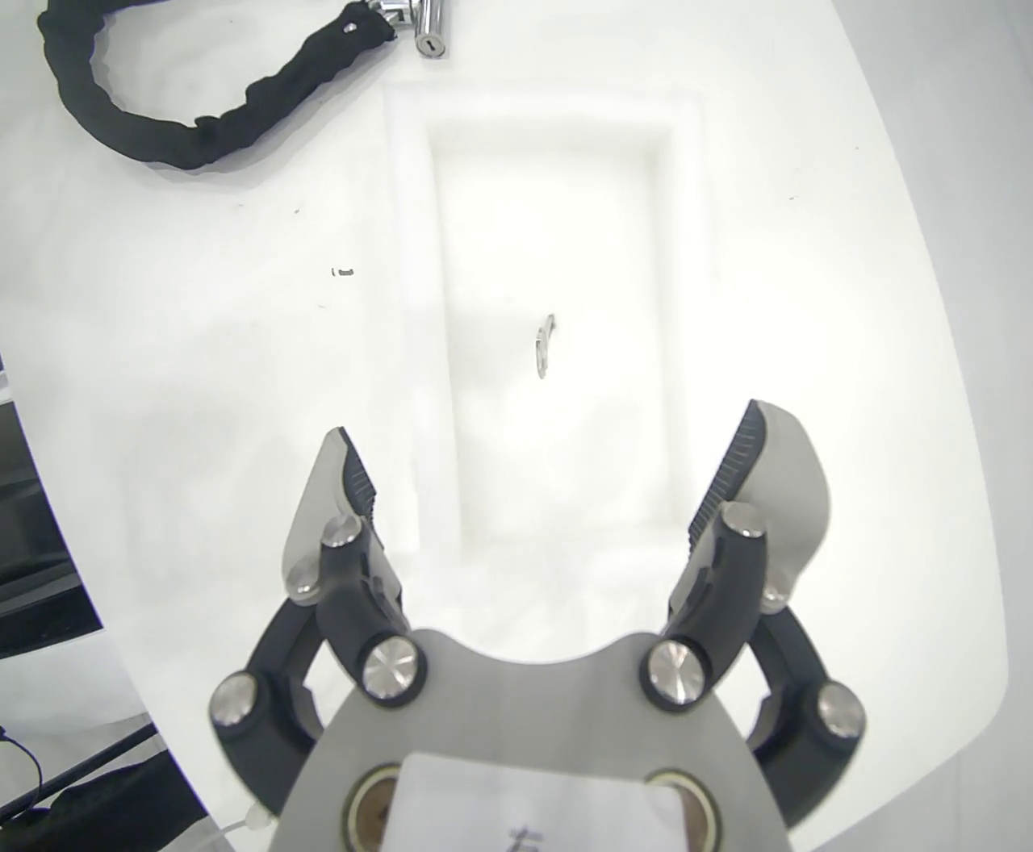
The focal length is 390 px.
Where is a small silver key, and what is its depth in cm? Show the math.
Location: (545, 348)
Endpoints: (537, 374), (548, 314)
Span in pixels = √((548 - 537)² + (374 - 314)²) = 61 px
True span ≈ 3.3 cm
Depth = focal length · true span / span in pixels = 390 · 3.3 / 61 = 21.1 cm
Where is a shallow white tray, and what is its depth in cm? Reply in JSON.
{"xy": [405, 243], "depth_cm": 21.3}
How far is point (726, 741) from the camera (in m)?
0.050
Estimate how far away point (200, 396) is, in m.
0.202
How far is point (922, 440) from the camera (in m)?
0.249
